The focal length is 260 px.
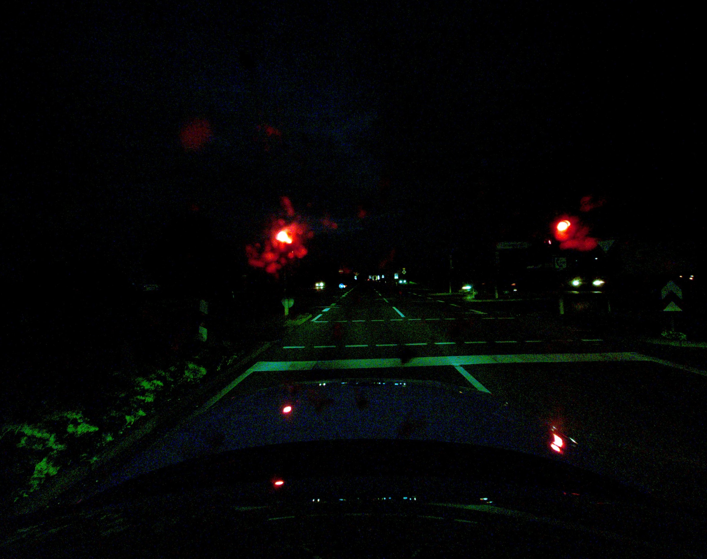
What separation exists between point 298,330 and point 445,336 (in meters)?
4.33

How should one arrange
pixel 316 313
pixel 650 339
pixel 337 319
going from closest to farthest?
pixel 650 339
pixel 337 319
pixel 316 313

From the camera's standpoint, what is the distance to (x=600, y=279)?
22.4m

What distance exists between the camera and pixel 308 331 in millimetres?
7936

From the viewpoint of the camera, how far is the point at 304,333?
24.9 feet

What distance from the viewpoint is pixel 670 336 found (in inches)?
229

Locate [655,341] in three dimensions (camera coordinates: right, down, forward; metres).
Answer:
(6.64, 1.39, 5.92)

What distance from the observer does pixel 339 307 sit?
1514 cm

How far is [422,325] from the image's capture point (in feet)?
28.3

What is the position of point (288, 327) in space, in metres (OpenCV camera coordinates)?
(-2.30, 1.60, 8.70)

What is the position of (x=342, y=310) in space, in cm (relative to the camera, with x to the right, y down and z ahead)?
(-83, 163, 1347)

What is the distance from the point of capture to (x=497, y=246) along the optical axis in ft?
57.7

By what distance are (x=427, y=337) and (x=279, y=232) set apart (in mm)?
7053

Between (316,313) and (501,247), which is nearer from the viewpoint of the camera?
(316,313)

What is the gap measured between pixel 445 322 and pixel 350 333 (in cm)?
362

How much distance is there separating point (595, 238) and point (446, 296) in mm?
12141

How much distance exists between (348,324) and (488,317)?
18.2 feet

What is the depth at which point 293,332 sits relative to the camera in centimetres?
779

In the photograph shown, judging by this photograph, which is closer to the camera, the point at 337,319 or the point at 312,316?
the point at 337,319

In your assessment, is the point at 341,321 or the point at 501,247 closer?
the point at 341,321

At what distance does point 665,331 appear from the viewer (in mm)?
5946

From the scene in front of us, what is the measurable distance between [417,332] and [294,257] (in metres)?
5.91

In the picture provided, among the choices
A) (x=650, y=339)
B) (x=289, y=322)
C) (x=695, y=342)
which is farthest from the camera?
(x=289, y=322)
